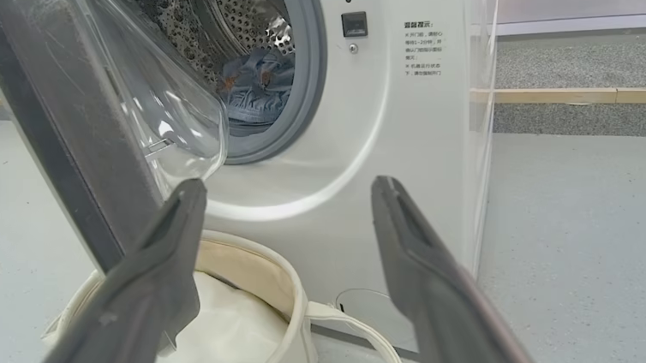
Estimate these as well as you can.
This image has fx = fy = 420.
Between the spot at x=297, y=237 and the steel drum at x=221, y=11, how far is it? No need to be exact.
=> 44 cm.
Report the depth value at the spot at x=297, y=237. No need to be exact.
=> 51 cm.
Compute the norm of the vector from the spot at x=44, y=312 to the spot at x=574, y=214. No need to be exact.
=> 93 cm.
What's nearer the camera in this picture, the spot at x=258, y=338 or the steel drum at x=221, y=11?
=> The spot at x=258, y=338.
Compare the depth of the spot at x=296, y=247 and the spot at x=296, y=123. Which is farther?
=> The spot at x=296, y=247.
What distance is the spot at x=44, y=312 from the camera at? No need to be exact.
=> 74 cm.
